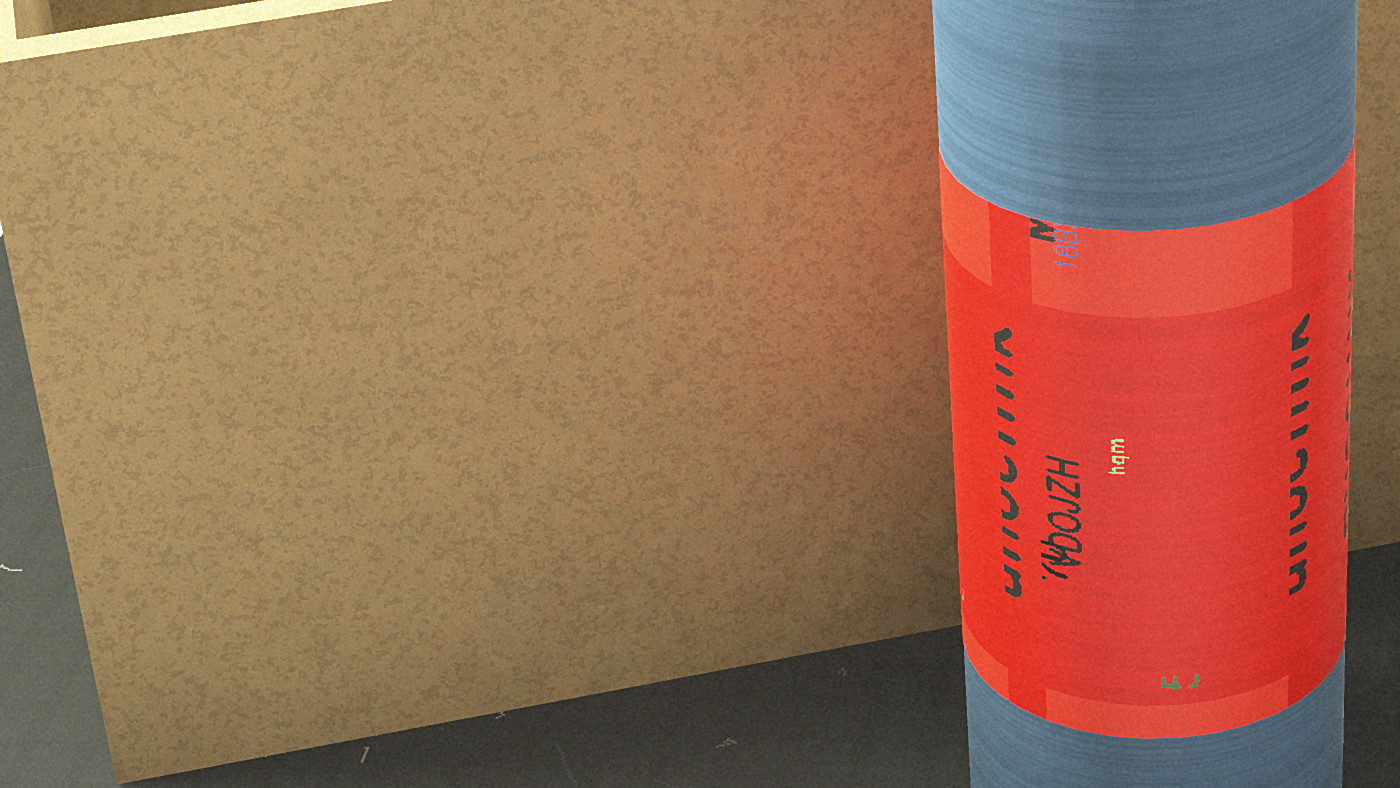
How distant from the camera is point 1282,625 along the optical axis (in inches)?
25.70

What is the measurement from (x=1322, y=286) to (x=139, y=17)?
0.45 metres

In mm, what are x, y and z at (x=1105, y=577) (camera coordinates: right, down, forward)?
(76, 34, 642)

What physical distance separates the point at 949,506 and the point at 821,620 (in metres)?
0.04

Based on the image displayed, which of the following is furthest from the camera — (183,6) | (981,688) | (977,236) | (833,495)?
(183,6)

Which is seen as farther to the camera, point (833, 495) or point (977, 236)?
point (833, 495)

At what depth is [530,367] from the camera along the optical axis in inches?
27.99

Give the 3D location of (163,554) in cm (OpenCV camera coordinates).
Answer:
(-11.1, 3.3, 71.4)

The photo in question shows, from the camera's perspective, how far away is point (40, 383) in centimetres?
68.9

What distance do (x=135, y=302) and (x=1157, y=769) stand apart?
221 mm

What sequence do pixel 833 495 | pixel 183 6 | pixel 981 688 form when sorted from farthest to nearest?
pixel 183 6, pixel 833 495, pixel 981 688

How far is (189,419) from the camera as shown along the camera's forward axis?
0.70m

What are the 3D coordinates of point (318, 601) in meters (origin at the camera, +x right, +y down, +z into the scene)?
(-0.081, 0.044, 0.728)

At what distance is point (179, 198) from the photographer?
0.68m

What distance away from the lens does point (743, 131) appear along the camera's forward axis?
2.279 ft

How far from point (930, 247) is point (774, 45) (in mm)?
59

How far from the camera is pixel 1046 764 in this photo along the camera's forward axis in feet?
2.21

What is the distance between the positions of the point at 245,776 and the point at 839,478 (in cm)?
14.3

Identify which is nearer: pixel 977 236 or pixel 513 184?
pixel 977 236

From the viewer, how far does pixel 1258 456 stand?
630 mm

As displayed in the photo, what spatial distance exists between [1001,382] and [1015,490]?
0.02 m

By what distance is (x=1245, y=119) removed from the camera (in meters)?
0.59

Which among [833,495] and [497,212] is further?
[833,495]
